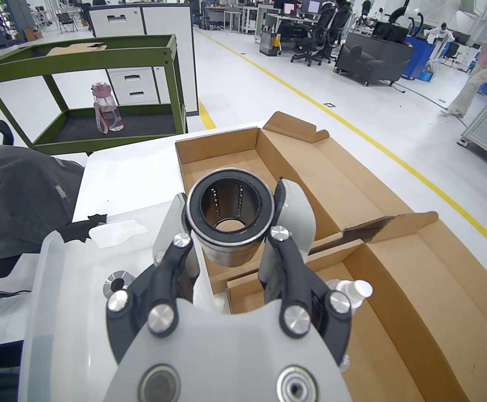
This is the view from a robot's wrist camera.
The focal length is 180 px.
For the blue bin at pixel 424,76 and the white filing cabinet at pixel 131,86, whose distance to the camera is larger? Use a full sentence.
As for the blue bin at pixel 424,76 and the white filing cabinet at pixel 131,86, the farther away is the blue bin.
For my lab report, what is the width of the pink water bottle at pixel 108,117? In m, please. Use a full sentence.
A gripper closing on the pink water bottle at pixel 108,117 needs an opening of about 0.100 m.
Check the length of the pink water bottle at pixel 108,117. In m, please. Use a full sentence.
Lengthwise, the pink water bottle at pixel 108,117 comes in at around 0.216 m.
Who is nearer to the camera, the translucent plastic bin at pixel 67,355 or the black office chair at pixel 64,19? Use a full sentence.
The translucent plastic bin at pixel 67,355 and the black office chair at pixel 64,19 differ in depth, and the closer of them is the translucent plastic bin.
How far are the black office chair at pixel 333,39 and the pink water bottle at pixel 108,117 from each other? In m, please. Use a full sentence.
The pink water bottle at pixel 108,117 lies at a distance from the black office chair at pixel 333,39 of about 4.263 m.
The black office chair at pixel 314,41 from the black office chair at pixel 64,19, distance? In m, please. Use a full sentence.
Between the black office chair at pixel 314,41 and the black office chair at pixel 64,19, the distance is 6.522 m.
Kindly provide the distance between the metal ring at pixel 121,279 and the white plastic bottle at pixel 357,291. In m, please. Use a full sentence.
The real-world distance between the metal ring at pixel 121,279 and the white plastic bottle at pixel 357,291 is approximately 0.283 m.
